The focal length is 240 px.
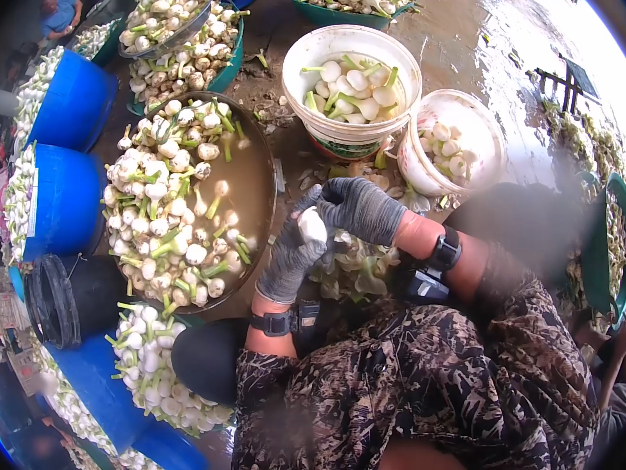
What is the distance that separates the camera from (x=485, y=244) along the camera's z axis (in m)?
0.253

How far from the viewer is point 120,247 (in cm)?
52.9

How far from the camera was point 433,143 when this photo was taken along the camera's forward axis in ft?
2.044

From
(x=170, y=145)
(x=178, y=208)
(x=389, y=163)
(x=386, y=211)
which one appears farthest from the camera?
(x=389, y=163)

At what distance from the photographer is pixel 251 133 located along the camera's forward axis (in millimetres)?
539

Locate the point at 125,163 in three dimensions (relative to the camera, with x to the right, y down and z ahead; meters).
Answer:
(-0.423, -0.165, 0.406)

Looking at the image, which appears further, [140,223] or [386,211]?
[140,223]

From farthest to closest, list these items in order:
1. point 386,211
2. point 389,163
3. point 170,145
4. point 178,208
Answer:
point 389,163 > point 178,208 > point 170,145 > point 386,211

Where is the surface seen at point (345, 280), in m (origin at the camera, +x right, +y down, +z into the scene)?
(0.093, 0.129, 0.681)

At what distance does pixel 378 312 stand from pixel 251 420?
0.257 meters

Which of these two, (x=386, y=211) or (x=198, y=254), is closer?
(x=386, y=211)

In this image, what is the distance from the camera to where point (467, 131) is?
0.515m

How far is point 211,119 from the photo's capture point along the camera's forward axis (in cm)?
50.9

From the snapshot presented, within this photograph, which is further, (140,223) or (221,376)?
(140,223)

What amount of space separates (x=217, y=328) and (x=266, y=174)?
358mm

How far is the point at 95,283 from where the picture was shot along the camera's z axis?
24.01 inches

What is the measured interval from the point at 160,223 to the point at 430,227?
0.553 meters

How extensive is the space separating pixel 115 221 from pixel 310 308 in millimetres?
569

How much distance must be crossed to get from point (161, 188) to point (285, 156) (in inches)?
15.51

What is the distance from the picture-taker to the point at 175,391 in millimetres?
515

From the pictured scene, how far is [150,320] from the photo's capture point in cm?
56.0

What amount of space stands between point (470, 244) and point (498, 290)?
7.5 centimetres

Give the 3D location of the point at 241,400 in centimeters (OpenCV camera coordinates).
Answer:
(-11.0, 25.6, 29.6)
